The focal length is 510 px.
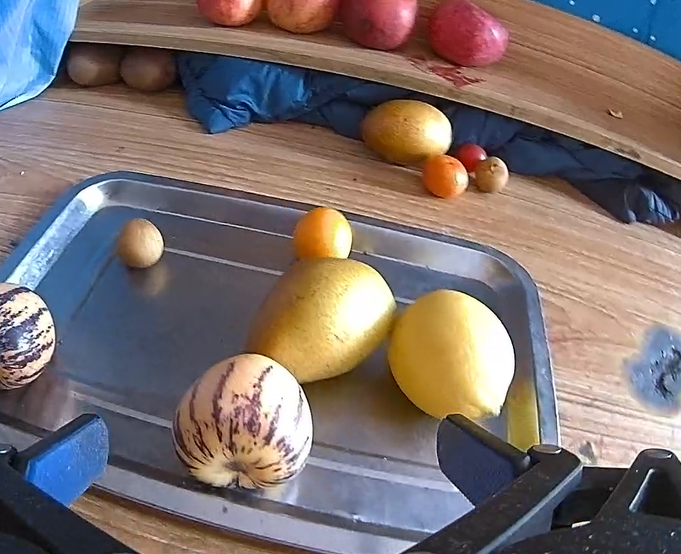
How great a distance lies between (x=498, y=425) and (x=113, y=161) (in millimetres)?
320

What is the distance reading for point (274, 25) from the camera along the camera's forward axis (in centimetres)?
42.3

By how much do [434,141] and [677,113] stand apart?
292 millimetres

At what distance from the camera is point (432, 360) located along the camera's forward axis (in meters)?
0.216

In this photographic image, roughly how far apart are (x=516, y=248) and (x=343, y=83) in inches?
7.46

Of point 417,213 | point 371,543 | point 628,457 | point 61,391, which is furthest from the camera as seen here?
point 417,213

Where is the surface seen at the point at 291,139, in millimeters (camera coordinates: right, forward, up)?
(-39, 410, 114)

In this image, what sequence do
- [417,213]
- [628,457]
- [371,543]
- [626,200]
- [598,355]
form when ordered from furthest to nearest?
[626,200] → [417,213] → [598,355] → [628,457] → [371,543]

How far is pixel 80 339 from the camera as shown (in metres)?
0.235

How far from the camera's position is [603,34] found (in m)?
0.402

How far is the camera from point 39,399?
207mm

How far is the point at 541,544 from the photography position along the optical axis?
0.059 metres

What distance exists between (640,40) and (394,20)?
264 millimetres

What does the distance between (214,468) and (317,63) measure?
32.4 cm

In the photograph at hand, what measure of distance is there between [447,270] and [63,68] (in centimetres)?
42.2

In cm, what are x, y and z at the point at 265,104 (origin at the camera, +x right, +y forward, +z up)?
(-6.0, 40.9, 14.5)

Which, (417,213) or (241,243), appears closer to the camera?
(241,243)

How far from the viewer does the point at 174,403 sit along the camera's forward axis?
0.725ft

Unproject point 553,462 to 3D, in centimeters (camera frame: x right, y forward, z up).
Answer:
(4.1, 8.6, -3.4)

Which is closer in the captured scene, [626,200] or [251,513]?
[251,513]

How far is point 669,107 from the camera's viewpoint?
0.424 meters

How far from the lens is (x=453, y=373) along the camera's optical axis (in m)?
0.211

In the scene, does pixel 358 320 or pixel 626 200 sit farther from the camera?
pixel 626 200
